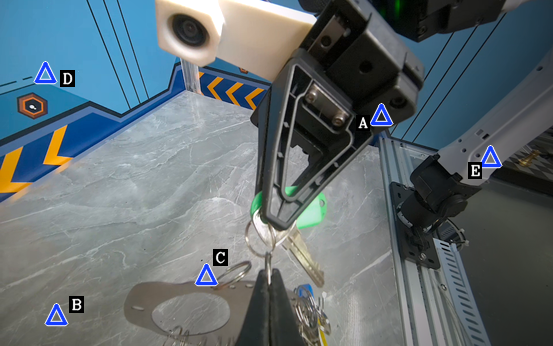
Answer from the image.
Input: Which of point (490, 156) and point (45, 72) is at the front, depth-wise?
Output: It looks like point (490, 156) is nearer.
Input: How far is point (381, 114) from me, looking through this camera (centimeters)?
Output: Looks like 10.9 cm.
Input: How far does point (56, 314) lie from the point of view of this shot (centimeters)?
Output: Its depth is about 25.9 cm.
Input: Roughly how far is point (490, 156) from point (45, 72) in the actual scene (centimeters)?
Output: Roughly 79.5 cm.
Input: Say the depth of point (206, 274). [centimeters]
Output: Close to 31.5 cm.
